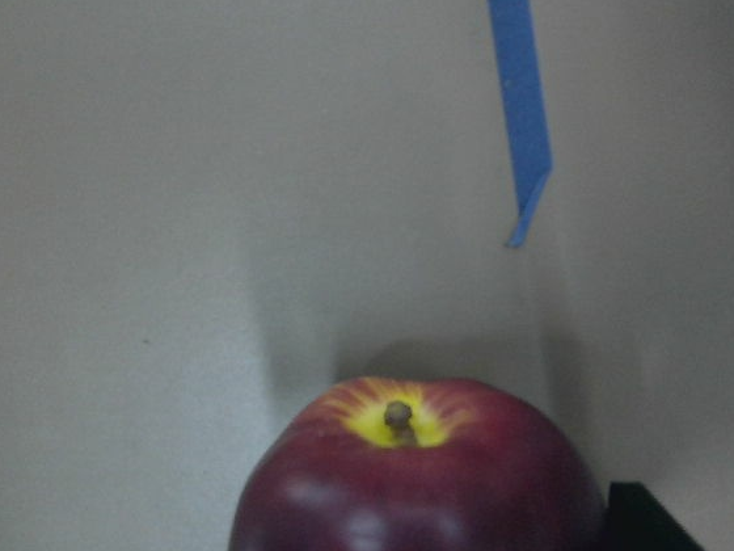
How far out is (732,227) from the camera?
0.15m

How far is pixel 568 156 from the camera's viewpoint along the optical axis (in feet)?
0.50

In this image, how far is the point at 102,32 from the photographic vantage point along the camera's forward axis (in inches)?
6.83

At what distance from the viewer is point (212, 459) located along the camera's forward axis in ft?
0.58

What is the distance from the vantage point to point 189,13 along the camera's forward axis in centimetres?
16.8

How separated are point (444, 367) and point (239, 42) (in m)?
0.10

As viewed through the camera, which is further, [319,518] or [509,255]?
[509,255]

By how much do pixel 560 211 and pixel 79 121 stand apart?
13.7 centimetres

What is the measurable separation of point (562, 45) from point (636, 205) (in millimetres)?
43

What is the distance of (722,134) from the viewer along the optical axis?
14.4 cm

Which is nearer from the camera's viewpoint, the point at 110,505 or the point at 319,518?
the point at 319,518

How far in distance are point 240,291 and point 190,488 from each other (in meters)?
0.06

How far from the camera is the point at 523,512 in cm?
11.7

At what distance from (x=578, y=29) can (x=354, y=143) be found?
6.2cm

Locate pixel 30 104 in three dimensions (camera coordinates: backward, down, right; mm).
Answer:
(-180, -50, -99)

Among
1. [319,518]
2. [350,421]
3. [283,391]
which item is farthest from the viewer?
[283,391]

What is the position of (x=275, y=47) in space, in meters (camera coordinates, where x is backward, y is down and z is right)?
(-0.164, -0.061, -0.024)

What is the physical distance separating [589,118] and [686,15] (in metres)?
0.03

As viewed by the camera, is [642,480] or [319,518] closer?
[319,518]

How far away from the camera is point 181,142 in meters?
0.17

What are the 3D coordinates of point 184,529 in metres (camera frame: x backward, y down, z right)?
(-0.181, 0.075, -0.054)

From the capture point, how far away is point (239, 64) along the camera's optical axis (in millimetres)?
166

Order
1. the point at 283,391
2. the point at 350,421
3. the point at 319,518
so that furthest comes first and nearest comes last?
the point at 283,391, the point at 350,421, the point at 319,518
